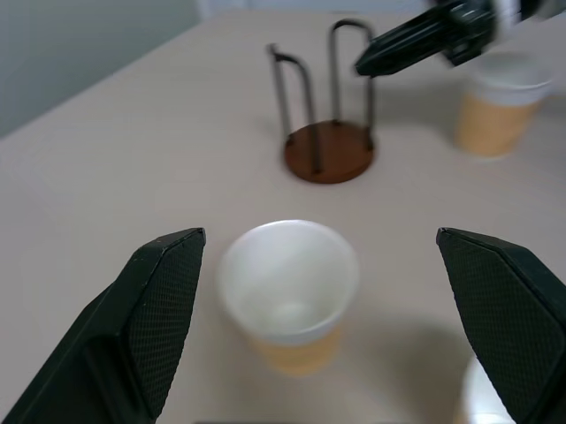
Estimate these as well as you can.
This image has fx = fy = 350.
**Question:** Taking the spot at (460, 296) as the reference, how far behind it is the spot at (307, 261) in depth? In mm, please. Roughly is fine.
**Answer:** 136 mm.

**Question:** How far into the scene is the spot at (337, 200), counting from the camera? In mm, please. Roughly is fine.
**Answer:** 340 mm.

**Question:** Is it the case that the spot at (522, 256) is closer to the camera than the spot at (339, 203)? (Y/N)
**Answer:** Y.

